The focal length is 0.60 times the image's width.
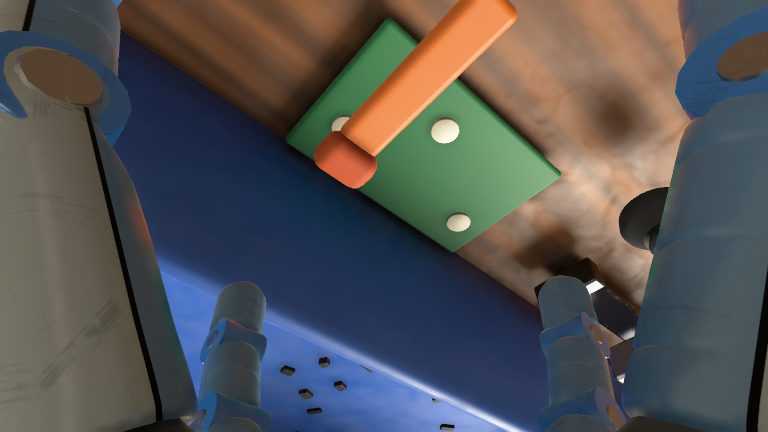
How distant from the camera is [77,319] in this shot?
4.6cm

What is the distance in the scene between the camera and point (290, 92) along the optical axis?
1.207 ft

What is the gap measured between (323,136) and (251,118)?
60mm

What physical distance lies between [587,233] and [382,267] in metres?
0.224

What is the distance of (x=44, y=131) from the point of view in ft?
0.178

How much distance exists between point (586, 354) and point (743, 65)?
0.344 ft

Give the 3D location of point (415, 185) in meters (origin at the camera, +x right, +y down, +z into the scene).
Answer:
(0.027, -0.027, 0.406)

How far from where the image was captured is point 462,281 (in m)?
0.457

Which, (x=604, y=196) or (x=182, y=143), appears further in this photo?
(x=604, y=196)

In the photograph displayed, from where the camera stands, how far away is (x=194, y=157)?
12.14 inches

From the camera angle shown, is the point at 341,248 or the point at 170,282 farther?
the point at 170,282

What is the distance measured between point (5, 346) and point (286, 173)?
1.075ft

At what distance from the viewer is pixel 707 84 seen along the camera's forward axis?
2.36 inches

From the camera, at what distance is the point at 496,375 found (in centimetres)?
40.2

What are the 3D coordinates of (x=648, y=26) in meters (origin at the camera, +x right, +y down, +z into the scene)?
(0.188, -0.134, 0.331)

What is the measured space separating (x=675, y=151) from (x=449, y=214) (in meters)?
0.200

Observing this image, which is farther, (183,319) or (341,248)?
(183,319)

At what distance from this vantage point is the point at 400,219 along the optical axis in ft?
1.458

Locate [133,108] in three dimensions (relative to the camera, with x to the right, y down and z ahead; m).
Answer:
(-0.160, -0.069, 0.297)

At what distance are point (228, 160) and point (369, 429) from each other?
0.564 meters

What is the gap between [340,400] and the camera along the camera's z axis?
67.5cm

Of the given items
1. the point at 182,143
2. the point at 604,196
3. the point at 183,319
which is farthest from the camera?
the point at 183,319

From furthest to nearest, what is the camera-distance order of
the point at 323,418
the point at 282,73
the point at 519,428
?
the point at 323,418, the point at 519,428, the point at 282,73
